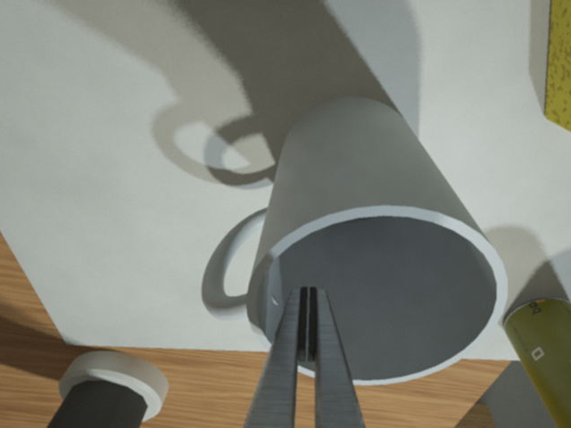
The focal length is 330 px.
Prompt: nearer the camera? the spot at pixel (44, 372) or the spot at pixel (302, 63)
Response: spot at pixel (302, 63)

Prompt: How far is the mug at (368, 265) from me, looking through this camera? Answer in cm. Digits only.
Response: 17.4

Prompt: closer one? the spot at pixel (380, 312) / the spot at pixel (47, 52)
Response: spot at pixel (380, 312)

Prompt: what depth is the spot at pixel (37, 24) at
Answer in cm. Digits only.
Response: 16.9

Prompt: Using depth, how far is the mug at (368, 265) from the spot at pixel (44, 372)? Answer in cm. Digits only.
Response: 33.9

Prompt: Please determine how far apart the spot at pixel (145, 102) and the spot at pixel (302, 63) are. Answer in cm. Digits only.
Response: 8.5

